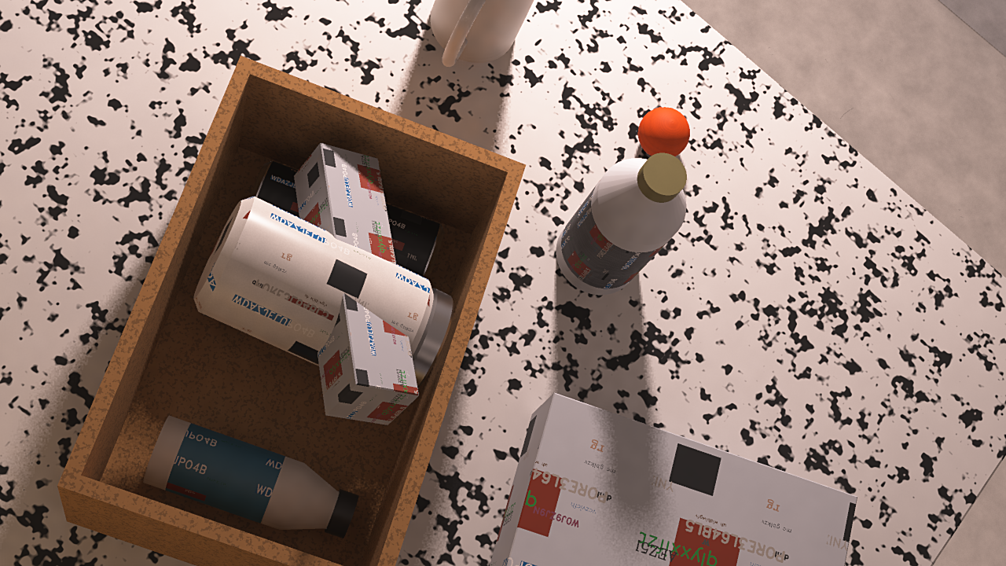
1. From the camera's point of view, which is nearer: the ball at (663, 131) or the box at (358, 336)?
The box.
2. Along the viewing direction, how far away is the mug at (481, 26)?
Around 108.3 cm.
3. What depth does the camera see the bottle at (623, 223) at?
Around 98.9 cm.
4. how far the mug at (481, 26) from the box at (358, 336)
Around 30.2 cm.
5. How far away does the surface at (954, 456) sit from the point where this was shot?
Around 112.1 cm.
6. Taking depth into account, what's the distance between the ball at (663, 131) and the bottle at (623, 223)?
Around 14.8 cm.
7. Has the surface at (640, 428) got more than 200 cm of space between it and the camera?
No.
